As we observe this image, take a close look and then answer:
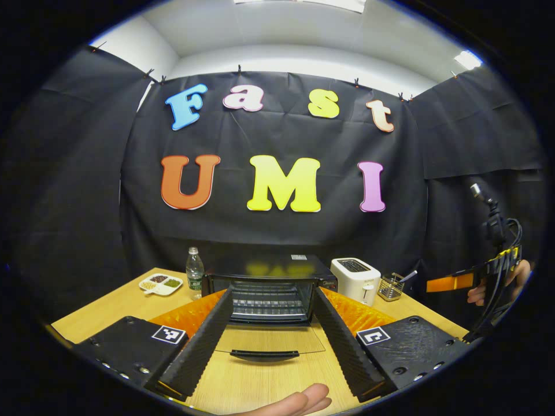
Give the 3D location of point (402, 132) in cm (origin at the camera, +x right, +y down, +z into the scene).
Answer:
(73.2, -51.1, 82.1)

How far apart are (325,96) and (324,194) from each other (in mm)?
668

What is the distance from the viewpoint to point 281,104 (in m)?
0.828

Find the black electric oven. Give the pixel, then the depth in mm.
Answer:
[268,289], 539 mm

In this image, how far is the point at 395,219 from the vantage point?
2.658 feet

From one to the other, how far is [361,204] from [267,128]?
602mm

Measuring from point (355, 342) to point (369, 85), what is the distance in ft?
4.729

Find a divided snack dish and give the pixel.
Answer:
[160,283]

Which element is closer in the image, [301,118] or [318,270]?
[318,270]

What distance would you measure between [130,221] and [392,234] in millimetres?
1335

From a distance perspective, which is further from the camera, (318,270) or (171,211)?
(171,211)

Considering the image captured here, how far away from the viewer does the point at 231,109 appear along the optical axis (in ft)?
2.626

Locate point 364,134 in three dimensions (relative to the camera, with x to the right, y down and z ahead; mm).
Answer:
(463, -446, 838)

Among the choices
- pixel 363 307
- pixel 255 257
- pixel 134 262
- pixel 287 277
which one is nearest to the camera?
pixel 363 307

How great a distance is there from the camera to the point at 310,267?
0.437m

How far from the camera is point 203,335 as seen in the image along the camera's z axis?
0.226ft

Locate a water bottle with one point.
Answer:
(195, 270)

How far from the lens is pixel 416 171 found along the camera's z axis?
31.53 inches

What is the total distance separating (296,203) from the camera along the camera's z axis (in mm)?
788

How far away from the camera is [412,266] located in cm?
77.0
